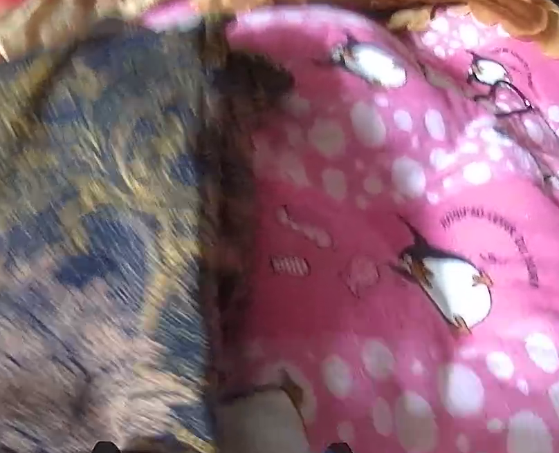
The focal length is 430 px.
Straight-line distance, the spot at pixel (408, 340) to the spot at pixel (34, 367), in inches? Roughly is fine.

5 in

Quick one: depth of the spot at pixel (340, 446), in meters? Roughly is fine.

0.10 m.

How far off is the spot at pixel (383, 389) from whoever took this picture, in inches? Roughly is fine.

It's roughly 5 in from the lens.

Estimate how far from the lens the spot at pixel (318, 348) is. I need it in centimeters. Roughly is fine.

Approximately 14 cm.

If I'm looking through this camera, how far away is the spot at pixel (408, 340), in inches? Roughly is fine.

The camera is 6 in from the spot at pixel (408, 340).

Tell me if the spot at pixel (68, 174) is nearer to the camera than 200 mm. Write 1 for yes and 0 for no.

1

